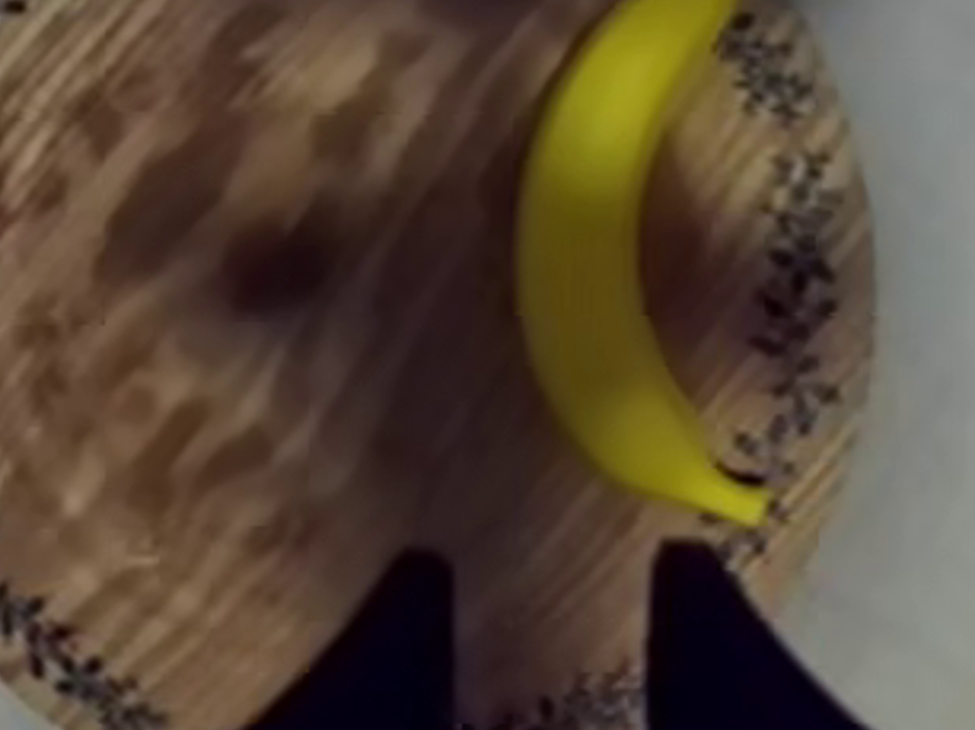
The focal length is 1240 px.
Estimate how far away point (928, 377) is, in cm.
34.6
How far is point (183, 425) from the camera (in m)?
0.338
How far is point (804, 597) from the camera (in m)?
0.349
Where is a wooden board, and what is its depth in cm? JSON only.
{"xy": [189, 384], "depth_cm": 33.7}
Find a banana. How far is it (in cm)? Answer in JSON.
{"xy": [613, 393], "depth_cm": 31.0}
